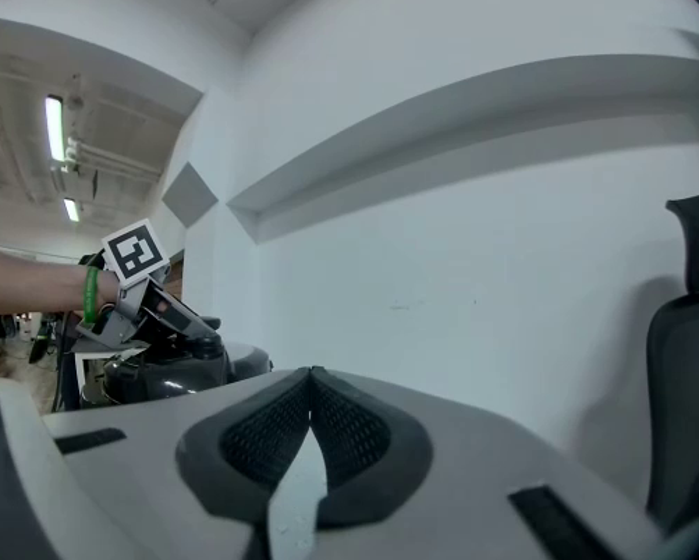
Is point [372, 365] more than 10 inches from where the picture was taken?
yes
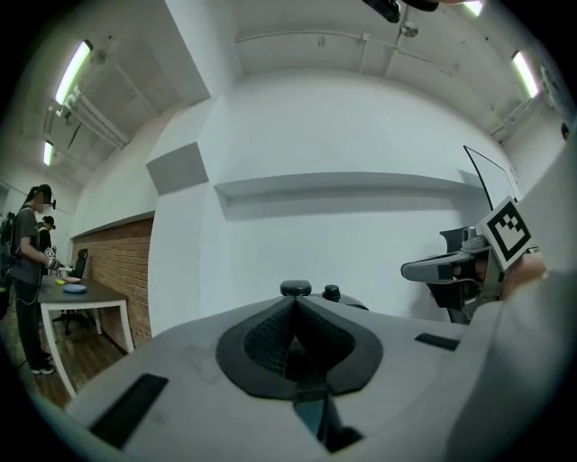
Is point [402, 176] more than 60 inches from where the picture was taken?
no
